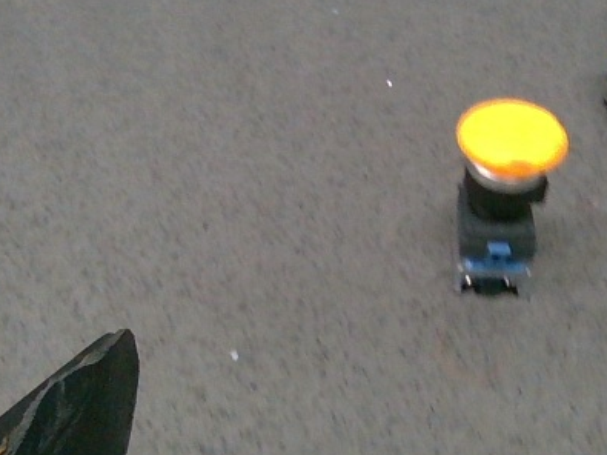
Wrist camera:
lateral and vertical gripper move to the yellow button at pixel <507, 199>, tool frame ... 0.057 meters right, 0.040 meters down
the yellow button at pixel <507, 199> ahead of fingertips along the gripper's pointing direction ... 0.118 meters
